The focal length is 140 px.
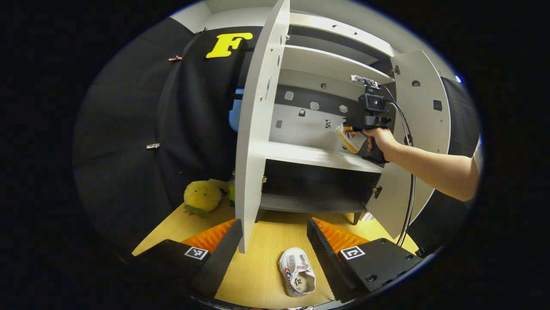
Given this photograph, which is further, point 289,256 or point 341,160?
point 341,160

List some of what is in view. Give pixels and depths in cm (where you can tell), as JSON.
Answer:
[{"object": "cable", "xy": [410, 189]}, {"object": "light wooden floor", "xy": [258, 267]}, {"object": "grey-and-white shoe cabinet", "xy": [318, 155]}, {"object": "yellow plush toy", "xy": [202, 197], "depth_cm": 46.6}]

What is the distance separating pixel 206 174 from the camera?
0.823 meters

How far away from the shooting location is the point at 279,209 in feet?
1.453

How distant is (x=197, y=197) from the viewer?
0.455 m

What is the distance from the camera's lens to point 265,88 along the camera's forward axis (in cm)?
18.7

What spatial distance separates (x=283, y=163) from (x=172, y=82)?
0.965 m

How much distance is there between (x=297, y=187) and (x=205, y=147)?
606mm

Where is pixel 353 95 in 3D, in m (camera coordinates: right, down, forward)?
(0.446, -0.388, 0.610)

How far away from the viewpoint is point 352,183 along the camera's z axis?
623 millimetres

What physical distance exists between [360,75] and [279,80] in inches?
16.60

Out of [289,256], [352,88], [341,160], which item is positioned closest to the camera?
[289,256]

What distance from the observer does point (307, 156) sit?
1.529 feet

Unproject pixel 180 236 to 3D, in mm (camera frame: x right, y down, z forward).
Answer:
(-335, 323, 321)

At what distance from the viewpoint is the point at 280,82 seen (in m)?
0.623

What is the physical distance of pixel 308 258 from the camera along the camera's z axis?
334 millimetres

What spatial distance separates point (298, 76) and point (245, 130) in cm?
65.7

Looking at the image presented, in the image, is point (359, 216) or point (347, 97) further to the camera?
point (347, 97)
